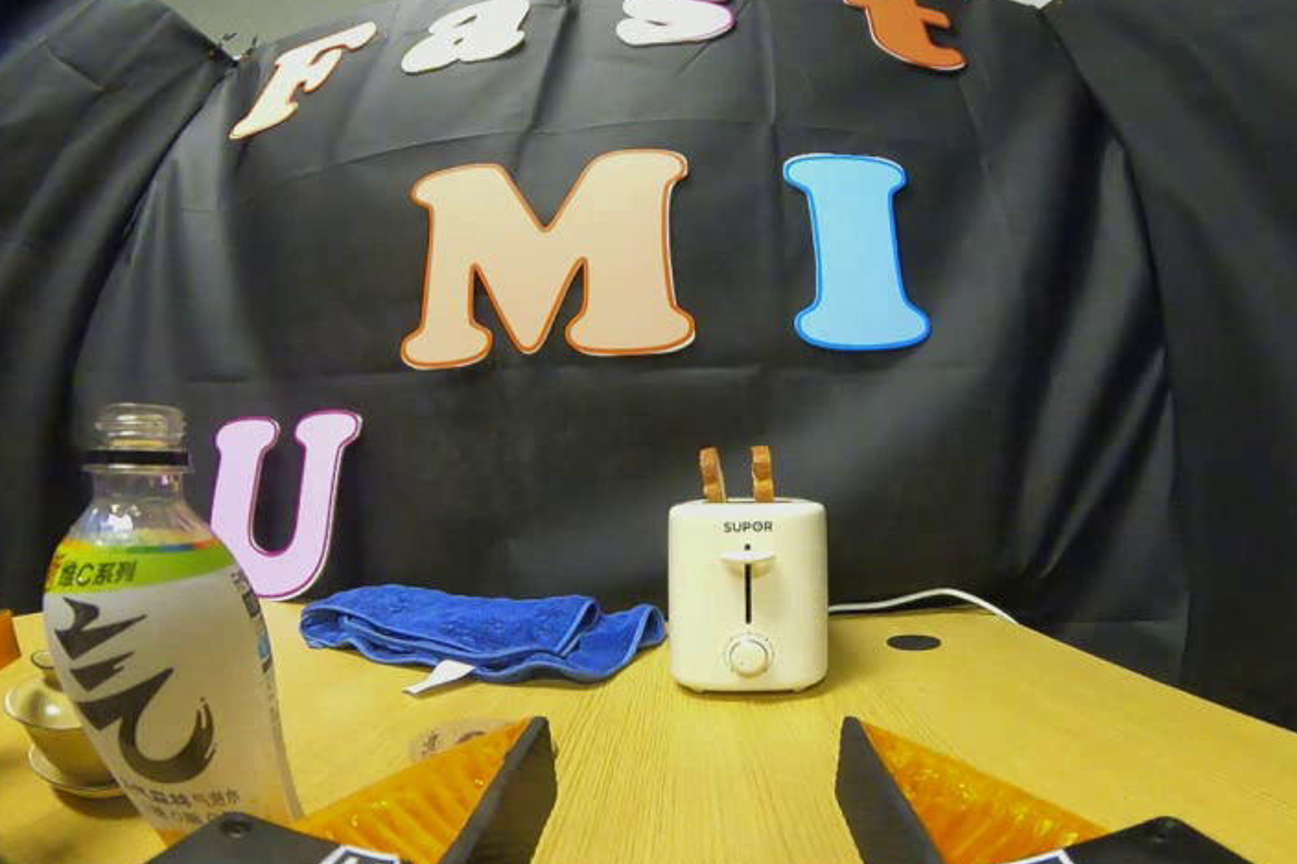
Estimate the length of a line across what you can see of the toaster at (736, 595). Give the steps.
True size ≈ 12.4 cm
Edges: (669, 595), (826, 595)
Size in pixels = 826 − 669 = 157 px
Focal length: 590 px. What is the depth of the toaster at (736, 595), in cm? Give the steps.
Depth = focal length × true size ÷ size in pixels = 590 × 12.4 ÷ 157 = 46.6 cm
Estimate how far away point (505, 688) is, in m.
0.44
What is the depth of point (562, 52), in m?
0.69
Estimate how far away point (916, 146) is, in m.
0.69
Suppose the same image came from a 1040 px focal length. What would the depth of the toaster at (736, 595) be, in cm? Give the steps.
Depth = focal length × true size ÷ size in pixels = 1040 × 12.4 ÷ 157 = 82.1 cm
